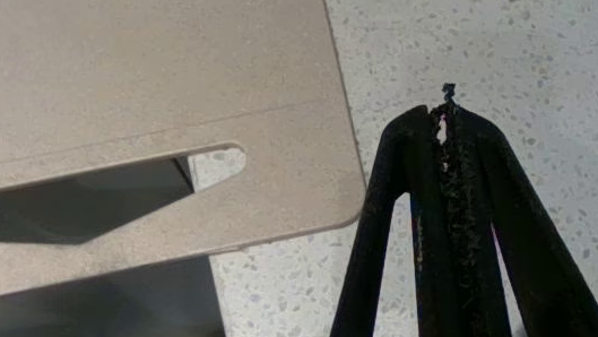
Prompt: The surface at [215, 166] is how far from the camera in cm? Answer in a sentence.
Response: The distance between the lens and the surface at [215, 166] is 31.8 centimetres.

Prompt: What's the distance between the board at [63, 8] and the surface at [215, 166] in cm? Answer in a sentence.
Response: The distance separating the board at [63, 8] and the surface at [215, 166] is roughly 11.5 centimetres.

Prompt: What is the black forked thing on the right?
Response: The gripper's fingers

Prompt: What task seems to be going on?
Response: Unclear; perhaps reaching for something nearby

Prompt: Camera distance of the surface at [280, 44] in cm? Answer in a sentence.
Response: Measured from the camera, the surface at [280, 44] is 34.0 centimetres away.

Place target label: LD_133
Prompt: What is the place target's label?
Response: The place target's label is LD_133.

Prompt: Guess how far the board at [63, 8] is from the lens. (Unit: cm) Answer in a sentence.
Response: The distance between the camera and the board at [63, 8] comes out to 35.7 centimetres.

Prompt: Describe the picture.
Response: Black gripper fingers are next to a flat tan board with a long slot, above a pale speckled surface with dark areas at the left.

